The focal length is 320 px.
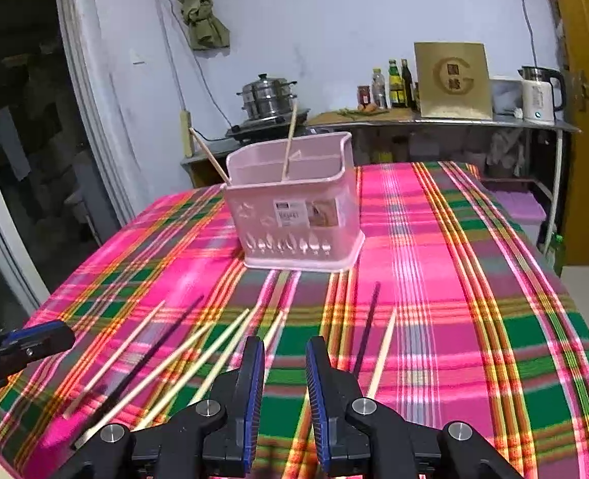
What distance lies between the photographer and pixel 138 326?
0.333 metres

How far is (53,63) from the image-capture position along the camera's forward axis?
1.848 metres

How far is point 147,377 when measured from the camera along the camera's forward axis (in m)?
0.255

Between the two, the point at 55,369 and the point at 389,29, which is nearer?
the point at 55,369

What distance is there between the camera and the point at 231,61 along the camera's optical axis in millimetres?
1612

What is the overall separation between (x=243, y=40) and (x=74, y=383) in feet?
5.972

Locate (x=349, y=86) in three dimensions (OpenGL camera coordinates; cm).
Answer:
(29.5, 81.5, -151.2)

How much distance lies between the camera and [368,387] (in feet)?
0.701

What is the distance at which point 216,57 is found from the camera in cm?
161.4

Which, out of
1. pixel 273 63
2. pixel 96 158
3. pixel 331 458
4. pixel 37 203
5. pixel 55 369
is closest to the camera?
pixel 331 458

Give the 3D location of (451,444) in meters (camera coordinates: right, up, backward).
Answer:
(0.039, -0.049, -0.057)

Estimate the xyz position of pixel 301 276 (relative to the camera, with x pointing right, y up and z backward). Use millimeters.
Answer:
(8, -43, -361)

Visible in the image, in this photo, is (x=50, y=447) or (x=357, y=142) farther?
(x=357, y=142)

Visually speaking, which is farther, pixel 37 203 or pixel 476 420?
pixel 37 203

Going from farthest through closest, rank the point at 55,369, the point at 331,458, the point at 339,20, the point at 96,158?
the point at 339,20 → the point at 96,158 → the point at 55,369 → the point at 331,458

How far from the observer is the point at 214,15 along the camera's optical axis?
1474mm

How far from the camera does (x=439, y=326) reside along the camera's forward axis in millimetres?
250

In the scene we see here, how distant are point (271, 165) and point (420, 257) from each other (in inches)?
8.11

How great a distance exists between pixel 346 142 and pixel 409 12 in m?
1.462

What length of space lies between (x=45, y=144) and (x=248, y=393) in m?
3.342

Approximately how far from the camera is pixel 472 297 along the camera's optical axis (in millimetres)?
269

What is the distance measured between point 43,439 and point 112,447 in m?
0.287

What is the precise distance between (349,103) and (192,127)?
82.8 centimetres
